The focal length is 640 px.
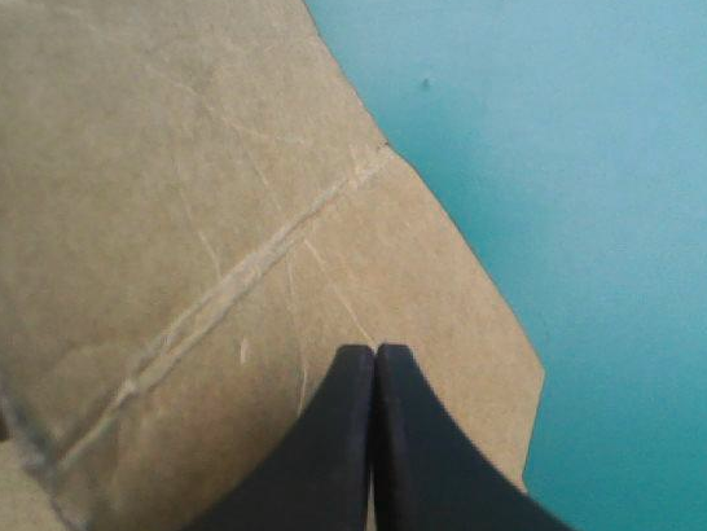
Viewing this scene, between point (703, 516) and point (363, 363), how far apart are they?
0.20m

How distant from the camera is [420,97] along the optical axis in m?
0.22

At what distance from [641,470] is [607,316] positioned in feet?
0.20

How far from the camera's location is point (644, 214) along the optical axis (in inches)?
8.84

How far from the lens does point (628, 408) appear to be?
24.1cm

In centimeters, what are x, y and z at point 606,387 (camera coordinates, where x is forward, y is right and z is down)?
(24.0, 9.4, 4.5)

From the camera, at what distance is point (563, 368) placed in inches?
9.47

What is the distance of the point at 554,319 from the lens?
0.24 meters

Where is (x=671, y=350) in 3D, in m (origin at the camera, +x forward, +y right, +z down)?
(0.235, 0.115, 0.031)

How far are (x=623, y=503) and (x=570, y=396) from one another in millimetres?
47

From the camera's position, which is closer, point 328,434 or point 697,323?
point 328,434

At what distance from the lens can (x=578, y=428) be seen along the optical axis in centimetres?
24.5

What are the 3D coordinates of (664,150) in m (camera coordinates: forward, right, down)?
(0.219, 0.108, -0.040)

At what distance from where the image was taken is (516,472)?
9.53 inches

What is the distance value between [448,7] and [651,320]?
0.13 metres

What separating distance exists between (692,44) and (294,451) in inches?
7.90

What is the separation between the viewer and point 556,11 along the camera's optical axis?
0.21m

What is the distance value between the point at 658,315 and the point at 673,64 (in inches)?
3.48

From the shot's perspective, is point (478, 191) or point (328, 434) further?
point (478, 191)

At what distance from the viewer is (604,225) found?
8.94 inches

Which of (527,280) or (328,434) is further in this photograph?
(527,280)
